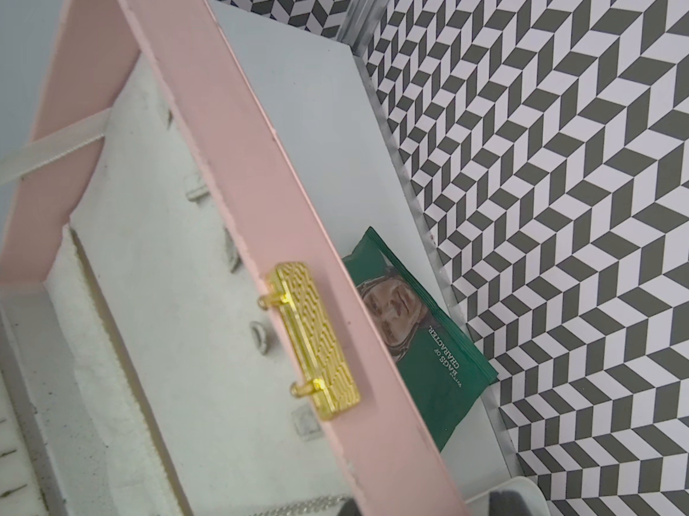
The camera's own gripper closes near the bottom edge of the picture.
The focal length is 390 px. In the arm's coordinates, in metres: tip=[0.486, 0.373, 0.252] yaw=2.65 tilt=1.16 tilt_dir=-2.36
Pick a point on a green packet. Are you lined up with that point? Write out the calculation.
Green packet: at (425, 353)
Spot straight below the gripper: (407, 504)
Offset right in the image ≈ 0.173 m
Offset up in the image ≈ 0.166 m
Image right, in the arm's axes = (cos(yaw), sin(yaw)) = (cos(2.65), sin(2.65)) = (-0.882, 0.472)
Image up, in the arm's axes = (-sin(yaw), cos(yaw)) = (-0.472, -0.882)
Move = offset right × image right + offset up × image up = 0.173 × (-0.882, 0.472) + 0.166 × (-0.472, -0.882) = (-0.231, -0.065) m
Goal = tip + move = (0.486, 0.373) + (-0.231, -0.065) = (0.255, 0.308) m
Length of the move = √((-0.231)² + (-0.065)²) = 0.240 m
Lined up (within 0.02 m)? 0.240 ≥ 0.02, so no
